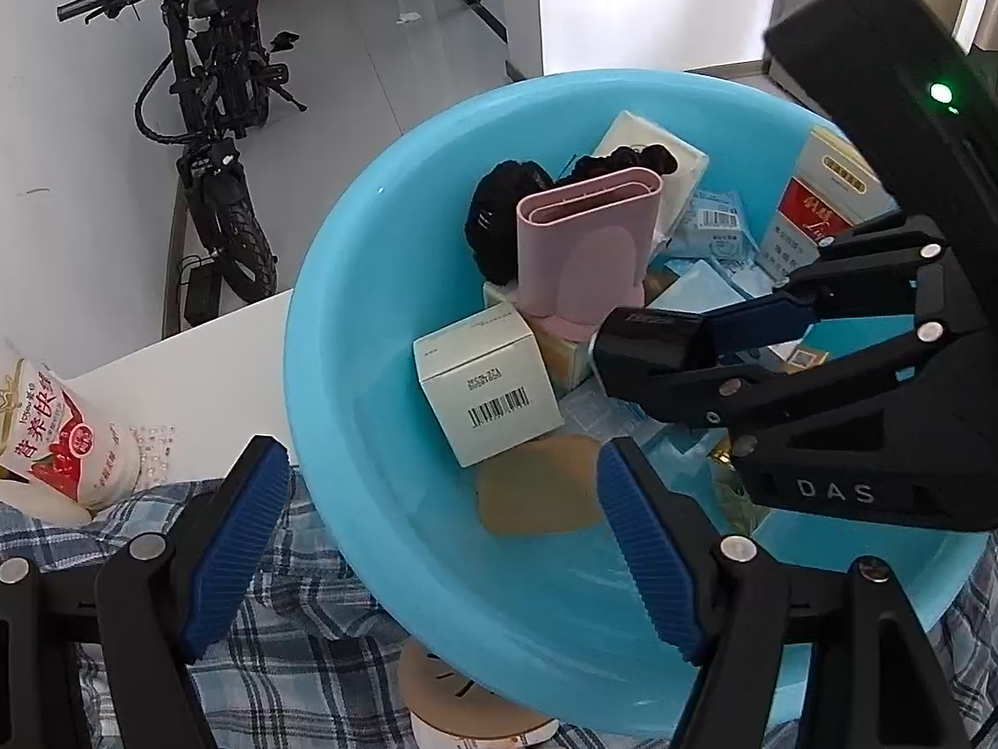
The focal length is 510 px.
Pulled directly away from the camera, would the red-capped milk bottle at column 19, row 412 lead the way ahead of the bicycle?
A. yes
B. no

B

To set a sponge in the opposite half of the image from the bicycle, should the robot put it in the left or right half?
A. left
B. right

B

